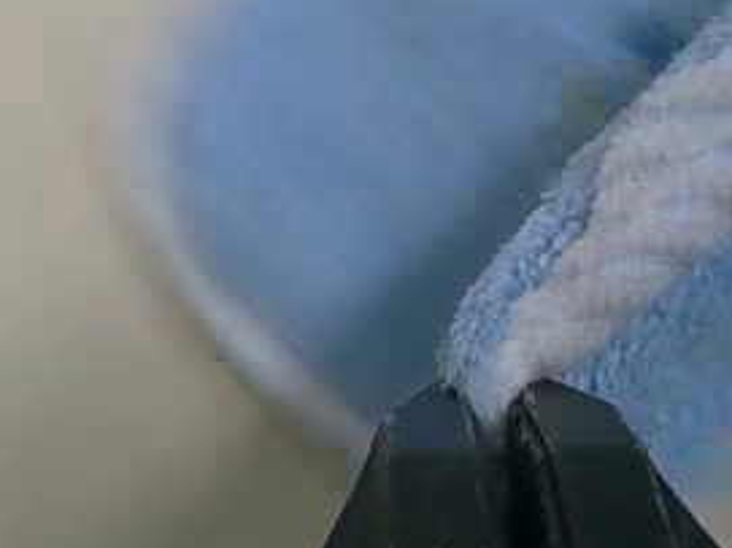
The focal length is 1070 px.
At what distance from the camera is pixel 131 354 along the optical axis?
19.0cm

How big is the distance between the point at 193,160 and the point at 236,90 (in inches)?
0.66

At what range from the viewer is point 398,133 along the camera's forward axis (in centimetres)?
19.6

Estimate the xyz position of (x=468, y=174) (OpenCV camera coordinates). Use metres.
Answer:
(0.018, -0.017, 0.187)

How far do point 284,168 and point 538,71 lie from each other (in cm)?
4.9

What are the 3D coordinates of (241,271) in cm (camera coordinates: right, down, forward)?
(-2.2, 0.0, 19.1)

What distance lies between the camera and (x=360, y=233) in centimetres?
18.8

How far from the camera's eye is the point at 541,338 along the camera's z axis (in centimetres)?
9.4

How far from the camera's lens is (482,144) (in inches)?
7.45

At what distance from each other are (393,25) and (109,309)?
76mm

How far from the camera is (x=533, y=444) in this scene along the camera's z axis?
79mm

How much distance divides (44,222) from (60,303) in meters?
0.019

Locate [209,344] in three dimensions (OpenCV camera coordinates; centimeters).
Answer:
(-2.7, 1.2, 18.7)

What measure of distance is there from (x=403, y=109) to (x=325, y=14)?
0.030 metres

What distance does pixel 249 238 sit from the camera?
194 mm

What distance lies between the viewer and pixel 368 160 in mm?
195

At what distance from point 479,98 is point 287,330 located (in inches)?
2.15

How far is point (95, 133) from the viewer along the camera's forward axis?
214 mm
